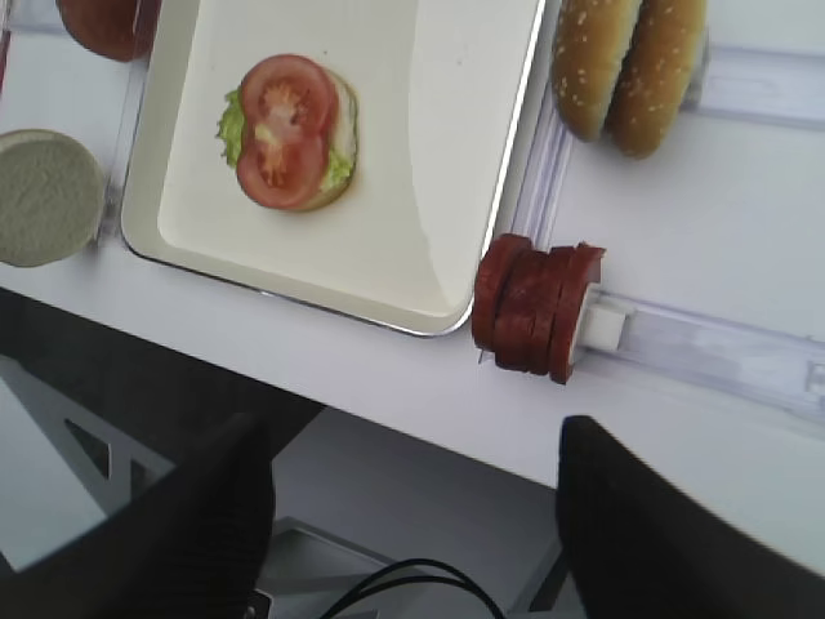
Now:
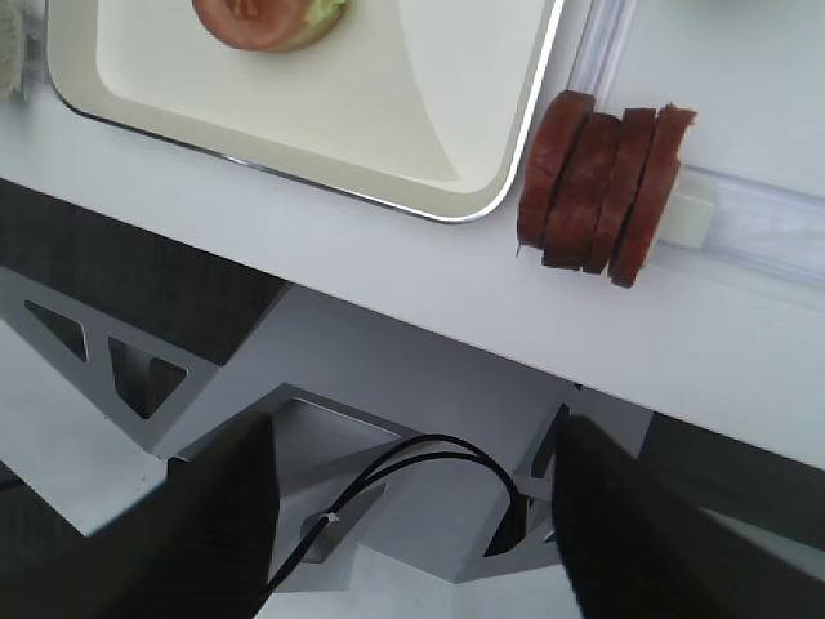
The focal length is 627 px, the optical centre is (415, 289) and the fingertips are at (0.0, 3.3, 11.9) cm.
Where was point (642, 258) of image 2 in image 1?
[567, 354]
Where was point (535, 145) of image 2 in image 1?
[480, 268]
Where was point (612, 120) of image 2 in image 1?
[541, 254]
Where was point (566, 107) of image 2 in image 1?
[503, 243]
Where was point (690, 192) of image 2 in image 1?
[605, 308]
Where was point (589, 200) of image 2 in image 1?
[525, 311]
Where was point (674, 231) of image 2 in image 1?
[594, 336]
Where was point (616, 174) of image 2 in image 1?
[543, 291]
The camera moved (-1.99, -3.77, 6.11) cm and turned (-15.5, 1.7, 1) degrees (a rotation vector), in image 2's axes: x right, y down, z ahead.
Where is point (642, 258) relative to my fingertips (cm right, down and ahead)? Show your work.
Same point in image 1: (567, 354)
Lens distortion: small
Corrected for the turn = (567, 354) rotated by (15.5, -1.7, -1) degrees = (548, 181)
Shift in x = 548 - 642 = -94 px
Pixels from centre = 548 - 415 = 133 px
Depth = (focal length × move right - pixels from centre × move ahead) / shift = (627 × (-1.99) - 133 × 6.11) / (-94) = (-1247.73 - 812.63) / (-94) = -2060.36 / (-94) = 21.9 cm
Right of the camera = (x - centre x) × depth / focal length = (642 - 415) × 21.9 / 627 = 7.9 cm
Down from the camera = (y - centre y) × depth / focal length = (258 - 289) × 21.9 / 627 = -1.1 cm
Offset = (right, down, depth) - fingertips = (7.9, -1.1, 21.9) - (0.0, 3.3, 11.9) = (7.9, -4.4, 10.0) cm
Between the fingers? no
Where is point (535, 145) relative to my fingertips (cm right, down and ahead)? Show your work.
Same point in image 1: (480, 268)
Lens distortion: small
Corrected for the turn = (480, 268) rotated by (15.5, -1.7, -1) degrees = (462, 92)
Shift in x = 462 - 535 = -73 px
Pixels from centre = 462 - 415 = 47 px
Depth = (focal length × move right - pixels from centre × move ahead) / shift = (627 × (-1.99) - 47 × 6.11) / (-73) = (-1247.73 - 287.17) / (-73) = -1534.9 / (-73) = 21.0 cm
Right of the camera = (x - centre x) × depth / focal length = (535 - 415) × 21.0 / 627 = 4.0 cm
Down from the camera = (y - centre y) × depth / focal length = (145 - 289) × 21.0 / 627 = -4.8 cm
Offset = (right, down, depth) - fingertips = (4.0, -4.8, 21.0) - (0.0, 3.3, 11.9) = (4.0, -8.1, 9.1) cm
Between the fingers? no
